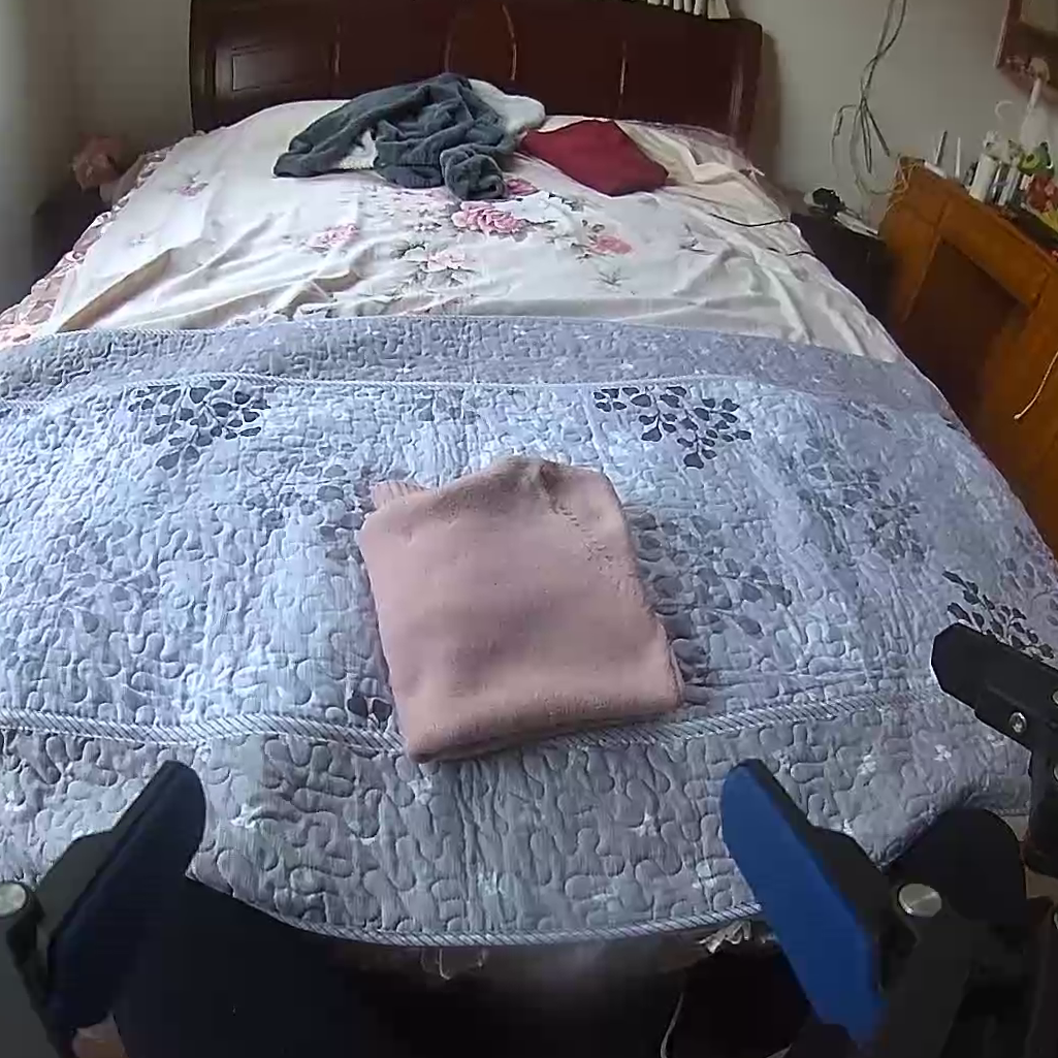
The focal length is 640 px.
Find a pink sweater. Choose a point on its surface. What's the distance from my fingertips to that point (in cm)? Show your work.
Where the fingertips would meet: at (461, 761), depth ~ 13.1 cm
Pink sweater: at (519, 628), depth ~ 48.2 cm
Forward = object depth - fingertip depth = 48.2 - 13.1 = 35.1 cm
Right of the fingertips ~ 4.3 cm
Down from the fingertips ~ -1.0 cm
Straight-line distance = sqrt(forward**2 + right**2 + down**2) = sqrt(35.1**2 + 4.3**2 + (-1.0)**2) = 35.4 cm
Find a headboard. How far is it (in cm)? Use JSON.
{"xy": [703, 83], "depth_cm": 139.6}
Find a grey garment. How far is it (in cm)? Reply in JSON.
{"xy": [434, 129], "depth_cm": 120.1}
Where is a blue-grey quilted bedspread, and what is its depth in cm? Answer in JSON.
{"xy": [100, 567], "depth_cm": 53.9}
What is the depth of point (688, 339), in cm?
84.7
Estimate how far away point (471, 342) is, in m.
0.85
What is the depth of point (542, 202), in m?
1.14
